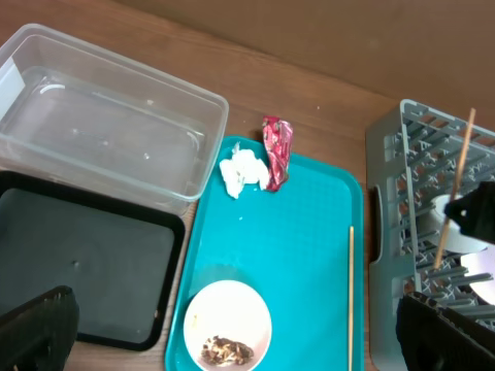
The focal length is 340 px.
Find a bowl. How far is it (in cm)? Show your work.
Pixel: (228, 313)
Opposite edges: (184, 325), (271, 325)
Size in pixels = 271 − 184 = 87 px
Actual size ≈ 12.2 cm
Distance from the camera = focal length × actual size ÷ size in pixels = 340 × 12.2 ÷ 87 = 47.7 cm
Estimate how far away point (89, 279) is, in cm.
45.5
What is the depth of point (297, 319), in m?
0.524
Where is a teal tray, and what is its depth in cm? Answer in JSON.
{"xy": [269, 238], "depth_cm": 56.3}
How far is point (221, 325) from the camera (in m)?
0.471
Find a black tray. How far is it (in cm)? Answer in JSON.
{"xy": [86, 241], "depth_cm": 47.2}
